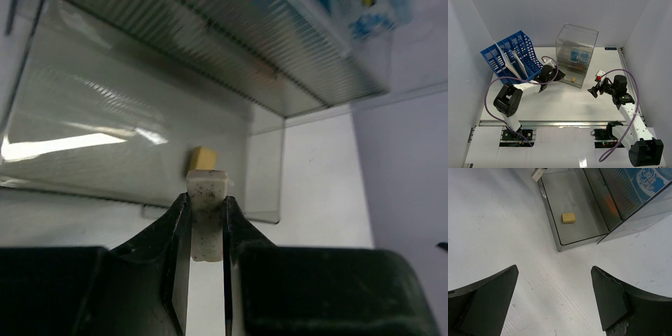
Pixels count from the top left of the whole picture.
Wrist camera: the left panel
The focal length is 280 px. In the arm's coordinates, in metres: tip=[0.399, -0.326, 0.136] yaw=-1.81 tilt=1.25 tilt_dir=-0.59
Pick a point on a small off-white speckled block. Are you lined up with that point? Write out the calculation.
Small off-white speckled block: pixel (208, 185)
Going straight down, the gripper lands at: (115, 211)
Gap right in the picture: about -0.018 m (as if seen from straight overhead; perspective puts the point's pixel right of the landing spot)
Gap up in the picture: about 0.005 m
Picture right, in the arm's axes = (cos(yaw), sin(yaw)) = (cos(-1.81), sin(-1.81)) = (-0.237, -0.972)
Picture up, in the arm's axes = (-sin(yaw), cos(yaw)) = (0.972, -0.237)
Move = gap right * picture right + gap up * picture up = -0.018 * (-0.237, -0.972) + 0.005 * (0.972, -0.237) = (0.009, 0.016) m
Target = tip + move = (0.399, -0.326) + (0.009, 0.016) = (0.408, -0.310) m
Length of the move = sqrt(0.009^2 + 0.016^2) = 0.018 m
Lined up (within 0.02 m)? 0.018 < 0.02, so yes
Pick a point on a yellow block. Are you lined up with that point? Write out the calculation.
Yellow block: pixel (203, 156)
Going straight down, the gripper lands at: (115, 211)
Gap right in the picture: about 0.076 m
Gap up in the picture: about 0.058 m
Picture right, in the arm's axes = (cos(yaw), sin(yaw)) = (cos(-1.81), sin(-1.81)) = (-0.237, -0.972)
Picture up, in the arm's axes = (-sin(yaw), cos(yaw)) = (0.972, -0.237)
Move = gap right * picture right + gap up * picture up = 0.076 * (-0.237, -0.972) + 0.058 * (0.972, -0.237) = (0.038, -0.088) m
Target = tip + move = (0.399, -0.326) + (0.038, -0.088) = (0.437, -0.414) m
Length of the move = sqrt(0.038^2 + (-0.088)^2) = 0.096 m
Lined up (within 0.02 m)? 0.096 >= 0.02, so no
